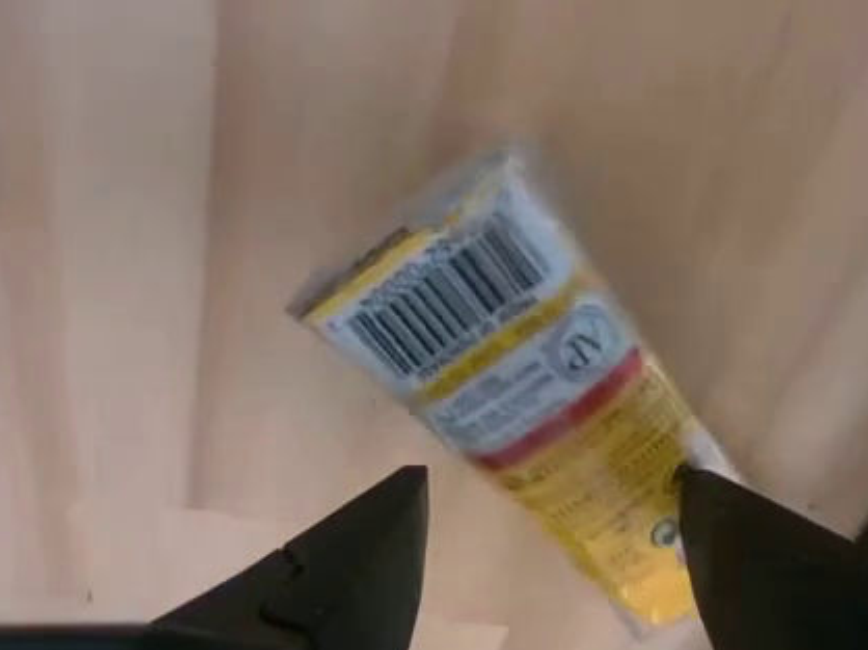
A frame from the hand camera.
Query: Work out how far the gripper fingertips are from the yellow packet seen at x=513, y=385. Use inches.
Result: 1.0
